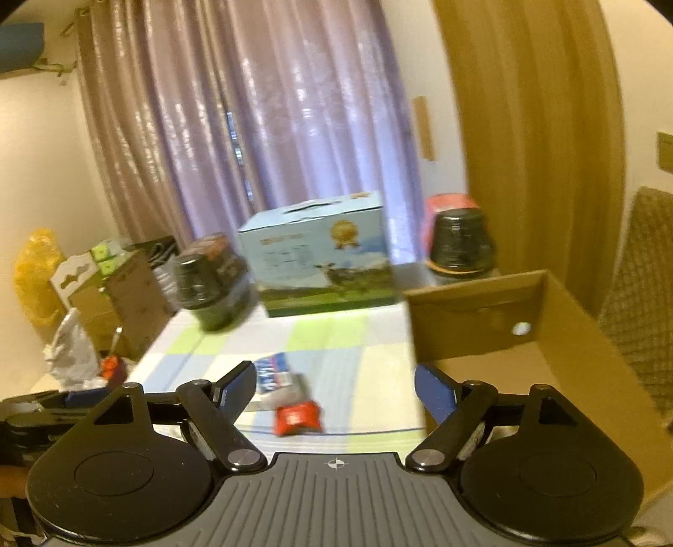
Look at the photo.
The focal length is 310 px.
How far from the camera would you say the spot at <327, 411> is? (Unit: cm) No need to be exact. Approximately 43 cm.
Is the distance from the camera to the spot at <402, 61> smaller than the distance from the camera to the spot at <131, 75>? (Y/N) Y.
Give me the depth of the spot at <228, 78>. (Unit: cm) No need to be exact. Approximately 120 cm.
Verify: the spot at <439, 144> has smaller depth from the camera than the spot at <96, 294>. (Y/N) Y.
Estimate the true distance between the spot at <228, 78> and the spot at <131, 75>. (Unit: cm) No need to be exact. Approximately 65 cm.
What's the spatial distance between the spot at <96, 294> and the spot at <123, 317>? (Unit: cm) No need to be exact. Approximately 16 cm.
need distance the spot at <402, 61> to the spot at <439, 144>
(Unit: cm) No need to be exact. Approximately 52 cm.
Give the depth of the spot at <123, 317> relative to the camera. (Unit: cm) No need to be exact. Approximately 111 cm.
